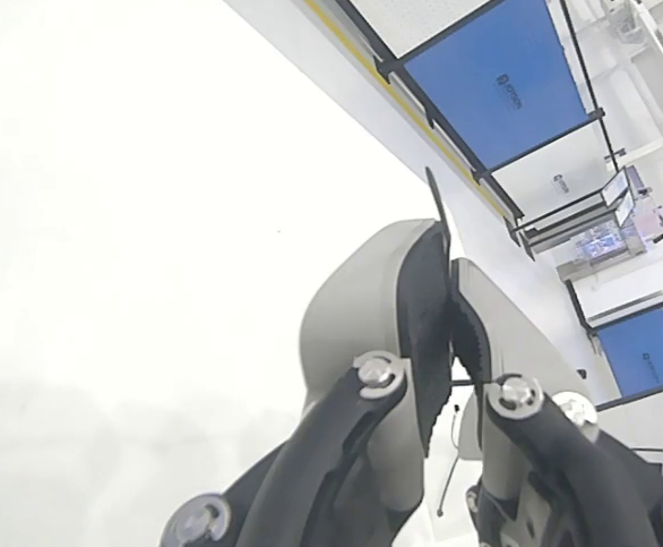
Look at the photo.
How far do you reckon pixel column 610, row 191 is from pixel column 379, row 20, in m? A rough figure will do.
1.9

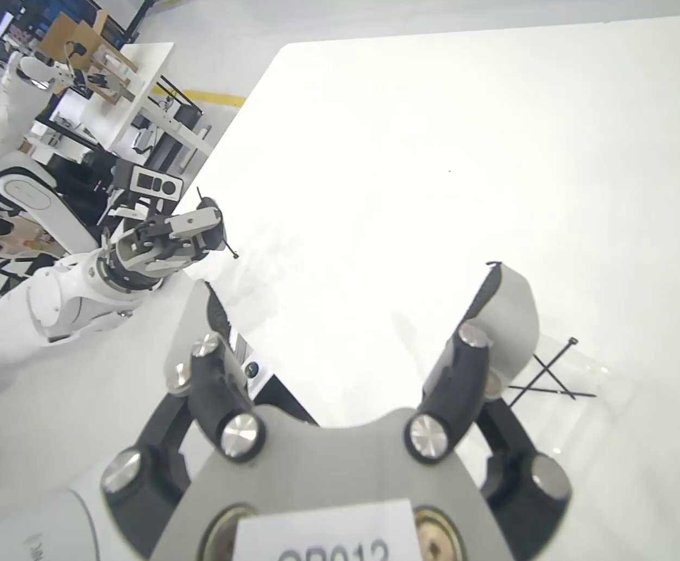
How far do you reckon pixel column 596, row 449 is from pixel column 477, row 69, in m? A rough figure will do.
0.5

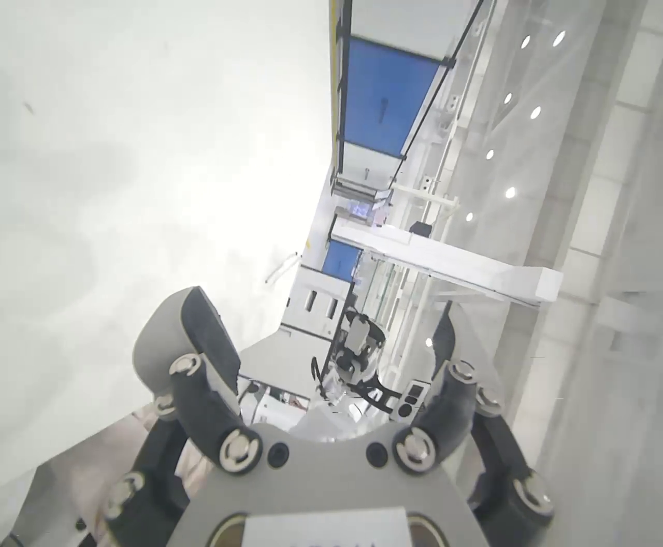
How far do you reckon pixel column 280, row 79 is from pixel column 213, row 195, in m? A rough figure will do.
0.2

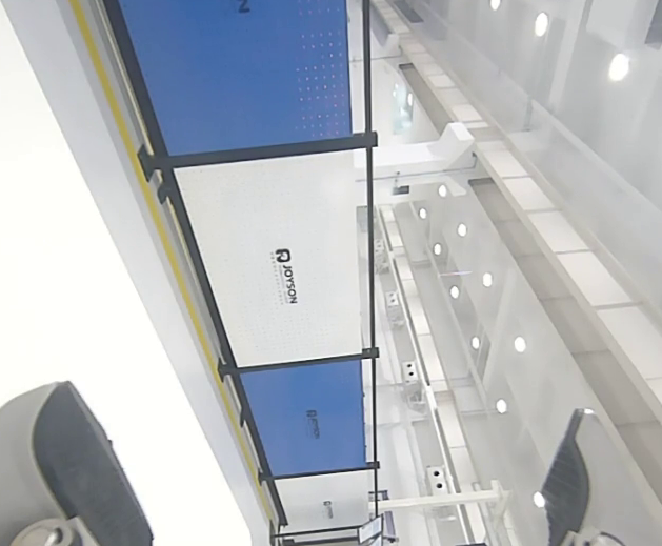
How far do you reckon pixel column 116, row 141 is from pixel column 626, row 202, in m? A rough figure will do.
4.3

